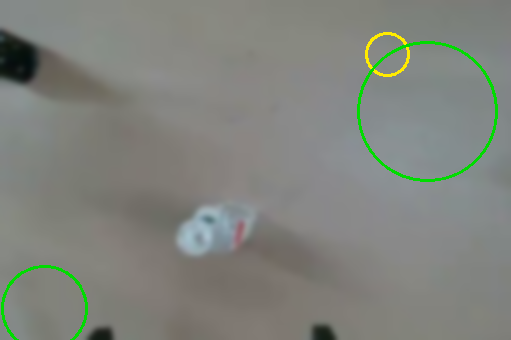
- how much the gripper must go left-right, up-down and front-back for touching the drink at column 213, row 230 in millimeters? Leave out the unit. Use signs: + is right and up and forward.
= (-17, 1, 254)
